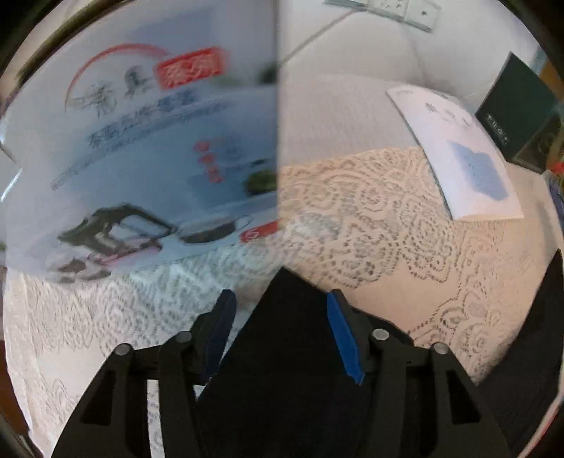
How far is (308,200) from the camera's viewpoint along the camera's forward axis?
15.5 cm

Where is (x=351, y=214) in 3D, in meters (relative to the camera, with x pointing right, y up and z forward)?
(0.052, 0.017, 0.153)

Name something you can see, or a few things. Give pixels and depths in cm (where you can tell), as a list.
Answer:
- black garment (282, 352): 11.7 cm
- white booklet (461, 155)
- printed tea-set box (141, 141)

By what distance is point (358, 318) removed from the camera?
0.087 m

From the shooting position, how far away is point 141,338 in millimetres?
116

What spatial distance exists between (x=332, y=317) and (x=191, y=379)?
0.074m

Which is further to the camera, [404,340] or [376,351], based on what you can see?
[404,340]

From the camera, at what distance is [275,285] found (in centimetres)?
13.3

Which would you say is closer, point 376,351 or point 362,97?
point 376,351

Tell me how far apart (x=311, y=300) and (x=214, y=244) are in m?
0.069

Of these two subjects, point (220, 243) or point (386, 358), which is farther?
point (220, 243)

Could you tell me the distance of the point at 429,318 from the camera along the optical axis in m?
0.127

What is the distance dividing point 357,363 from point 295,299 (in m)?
0.068

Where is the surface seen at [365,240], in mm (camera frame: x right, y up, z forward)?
(61, -2, 146)

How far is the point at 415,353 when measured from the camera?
0.061 metres

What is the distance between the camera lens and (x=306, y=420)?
0.099 m

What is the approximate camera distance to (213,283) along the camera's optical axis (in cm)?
13.3

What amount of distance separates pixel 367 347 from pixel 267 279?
79mm
